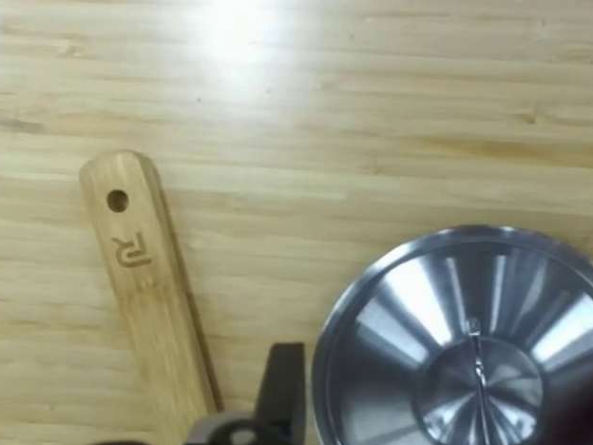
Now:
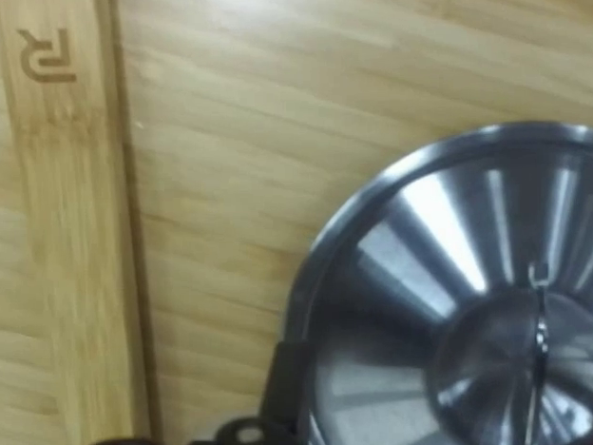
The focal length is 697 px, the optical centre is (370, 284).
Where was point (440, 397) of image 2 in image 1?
[425, 421]
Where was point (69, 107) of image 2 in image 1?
[150, 279]
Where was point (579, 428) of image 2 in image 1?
[525, 430]
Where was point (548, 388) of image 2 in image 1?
[499, 404]
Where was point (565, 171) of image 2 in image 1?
[475, 256]
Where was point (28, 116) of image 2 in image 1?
[125, 289]
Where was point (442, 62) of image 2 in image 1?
[380, 201]
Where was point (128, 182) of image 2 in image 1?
[193, 317]
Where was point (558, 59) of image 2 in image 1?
[455, 184]
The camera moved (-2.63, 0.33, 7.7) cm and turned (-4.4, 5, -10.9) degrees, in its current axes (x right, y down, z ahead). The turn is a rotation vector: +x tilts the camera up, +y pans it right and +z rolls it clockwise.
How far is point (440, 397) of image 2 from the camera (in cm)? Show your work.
In image 1: (425, 421)
Lens distortion: small
Without the rotation = (425, 421) rotated by (4.4, -5, 10.9) degrees = (343, 368)
Shift in x = 343 − 440 = -97 px
Pixels from centre = 343 − 370 = -27 px
Depth = (focal length × move right − pixels from centre × move ahead) / shift = (697 × (-2.63) − (-27) × 7.7) / (-97) = (-1833.11 − (-207.9)) / (-97) = -1625.21 / (-97) = 16.8 cm
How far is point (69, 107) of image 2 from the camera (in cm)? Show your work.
In image 1: (150, 279)
Lens distortion: small
Without the rotation = (150, 279) rotated by (4.4, -5, 10.9) degrees = (90, 175)
Shift in y = 175 − 107 = 68 px
Pixels from centre = 175 − 284 = -109 px
Depth = (focal length × move down − pixels from centre × move ahead) / shift = (697 × 0.33 − (-109) × 7.7) / 68 = (230.01 − (-839.3)) / 68 = 1069.31 / 68 = 15.7 cm
